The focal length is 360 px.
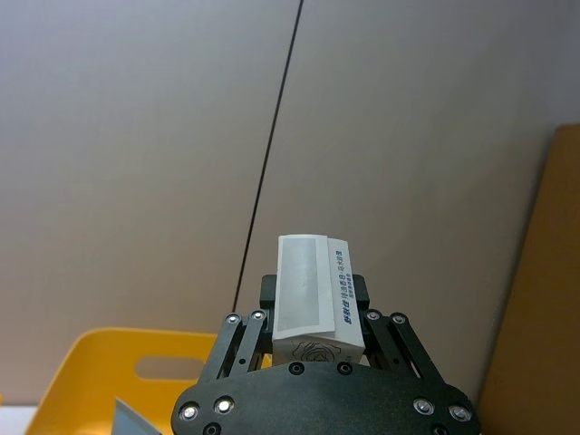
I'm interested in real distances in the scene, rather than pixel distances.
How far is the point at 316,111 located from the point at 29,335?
43.4 cm

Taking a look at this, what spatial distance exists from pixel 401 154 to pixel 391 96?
0.266ft

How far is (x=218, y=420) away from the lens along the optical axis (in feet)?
0.348

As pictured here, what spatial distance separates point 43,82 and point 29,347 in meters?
0.297

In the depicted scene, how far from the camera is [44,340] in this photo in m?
0.409

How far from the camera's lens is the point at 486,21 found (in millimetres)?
508

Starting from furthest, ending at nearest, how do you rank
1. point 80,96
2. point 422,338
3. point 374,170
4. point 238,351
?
point 422,338 → point 374,170 → point 80,96 → point 238,351

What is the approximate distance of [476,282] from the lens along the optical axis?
573 mm

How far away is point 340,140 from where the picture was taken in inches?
18.74

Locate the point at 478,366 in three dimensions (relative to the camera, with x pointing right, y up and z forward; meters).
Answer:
(0.320, -0.255, 0.602)

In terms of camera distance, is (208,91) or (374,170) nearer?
(208,91)

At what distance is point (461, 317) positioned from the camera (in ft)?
1.890

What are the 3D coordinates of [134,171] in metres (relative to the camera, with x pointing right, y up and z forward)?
(-0.182, 0.053, 0.411)

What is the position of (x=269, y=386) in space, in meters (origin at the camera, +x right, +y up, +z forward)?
(-0.007, -0.055, 0.116)

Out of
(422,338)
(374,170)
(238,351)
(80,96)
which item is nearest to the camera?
(238,351)

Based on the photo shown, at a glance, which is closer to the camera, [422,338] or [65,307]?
[65,307]

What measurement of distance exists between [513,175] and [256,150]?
41.3 centimetres

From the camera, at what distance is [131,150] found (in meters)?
0.407

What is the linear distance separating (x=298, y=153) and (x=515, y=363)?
1.553 ft

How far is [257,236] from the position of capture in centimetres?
46.4

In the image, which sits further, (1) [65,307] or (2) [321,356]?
(1) [65,307]

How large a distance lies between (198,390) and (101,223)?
352mm

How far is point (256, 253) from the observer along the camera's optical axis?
1.535 feet
